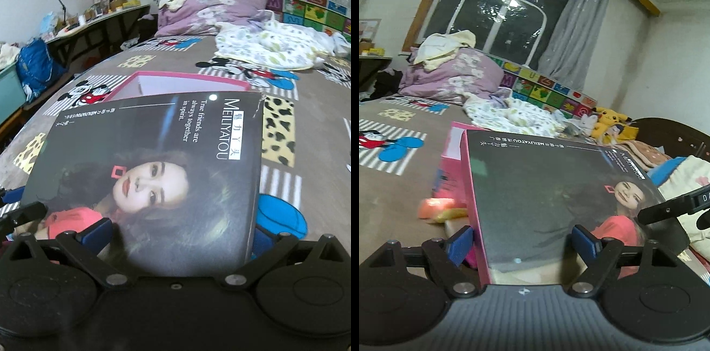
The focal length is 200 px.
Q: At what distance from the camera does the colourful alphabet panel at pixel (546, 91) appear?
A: I'd estimate 5.9 feet.
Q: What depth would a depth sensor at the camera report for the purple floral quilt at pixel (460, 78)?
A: 3.6 feet, roughly.
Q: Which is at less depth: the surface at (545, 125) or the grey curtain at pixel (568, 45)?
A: the surface at (545, 125)
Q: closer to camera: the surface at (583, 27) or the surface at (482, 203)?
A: The closer one is the surface at (482, 203).
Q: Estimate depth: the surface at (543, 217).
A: It's about 0.5 feet away.
